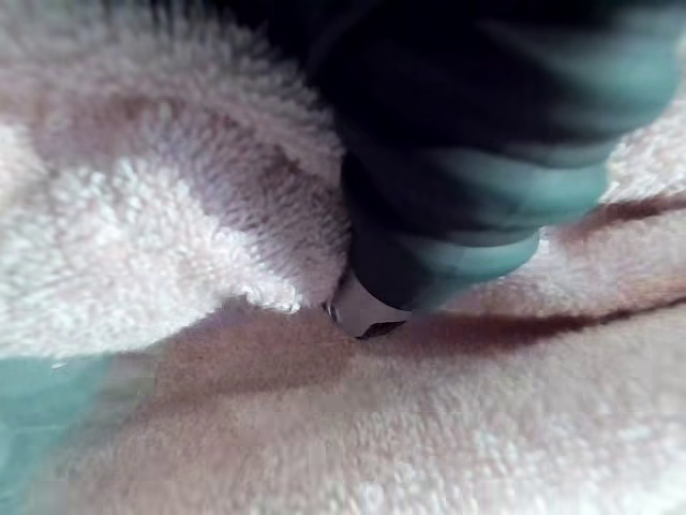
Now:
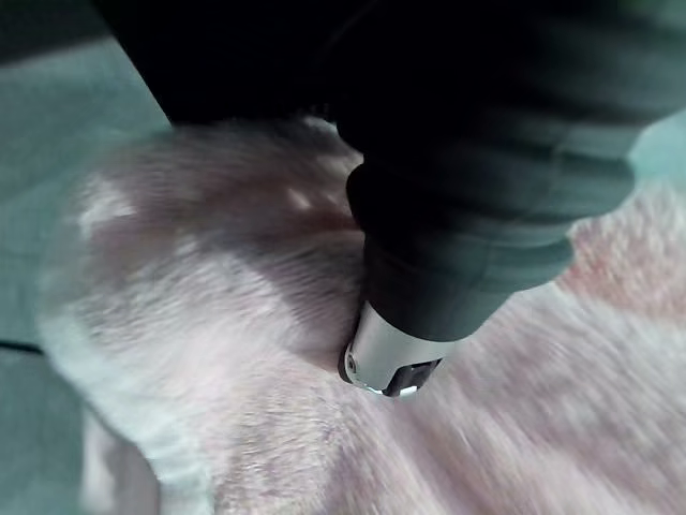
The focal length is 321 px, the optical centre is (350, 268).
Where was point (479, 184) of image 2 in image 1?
on the gripper
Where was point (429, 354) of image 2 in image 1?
on the gripper
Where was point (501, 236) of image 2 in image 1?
on the gripper
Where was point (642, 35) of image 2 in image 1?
on the gripper
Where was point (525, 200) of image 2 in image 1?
on the gripper
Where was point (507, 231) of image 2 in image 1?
on the gripper
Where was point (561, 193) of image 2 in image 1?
on the gripper
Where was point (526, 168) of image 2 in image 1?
on the gripper
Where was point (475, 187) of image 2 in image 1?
on the gripper
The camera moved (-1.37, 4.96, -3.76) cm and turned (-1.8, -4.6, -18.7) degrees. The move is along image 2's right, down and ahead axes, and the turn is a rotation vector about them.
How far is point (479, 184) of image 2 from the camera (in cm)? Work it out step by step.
Same point in image 1: it moves with the camera, so can't triangulate
Depth by eye ≈ 6.1 cm
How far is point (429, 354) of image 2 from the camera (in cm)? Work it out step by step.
Same point in image 1: it moves with the camera, so can't triangulate
Depth by eye ≈ 7.7 cm
